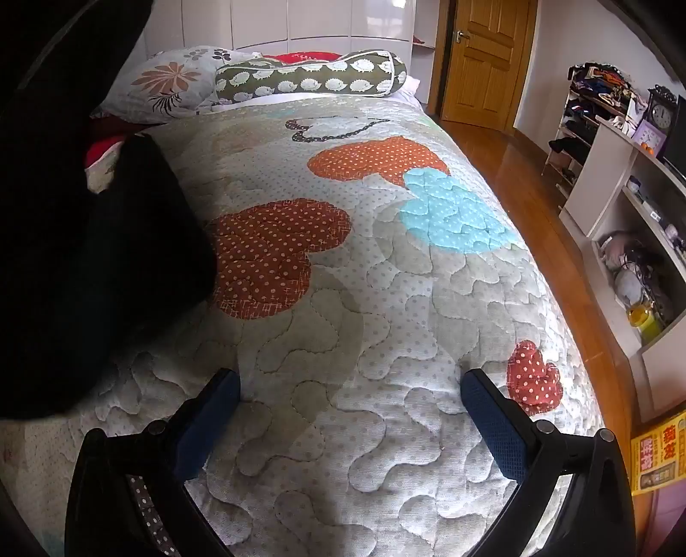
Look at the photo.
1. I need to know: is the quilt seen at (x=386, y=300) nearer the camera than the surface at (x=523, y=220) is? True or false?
true
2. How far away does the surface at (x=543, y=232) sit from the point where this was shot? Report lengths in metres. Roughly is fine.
1.06 metres
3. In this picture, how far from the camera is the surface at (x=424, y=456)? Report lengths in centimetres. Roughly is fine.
8 centimetres
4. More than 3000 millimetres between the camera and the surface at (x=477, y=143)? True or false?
false
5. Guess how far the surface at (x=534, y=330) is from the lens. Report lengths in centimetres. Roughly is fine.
12 centimetres
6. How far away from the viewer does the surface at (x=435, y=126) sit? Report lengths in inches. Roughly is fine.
13 inches
